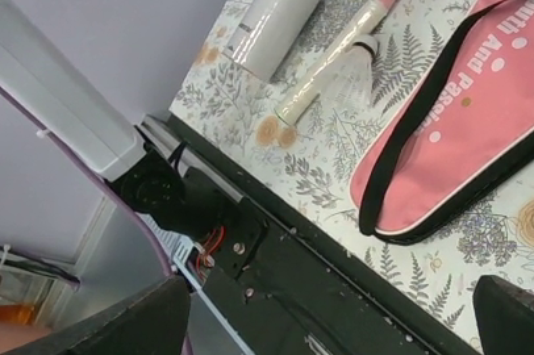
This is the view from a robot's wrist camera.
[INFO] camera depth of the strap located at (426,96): 453 millimetres
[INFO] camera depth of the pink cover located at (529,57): 409 millimetres
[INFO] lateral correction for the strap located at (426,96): Right
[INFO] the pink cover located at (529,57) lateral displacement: Right: 159 millimetres
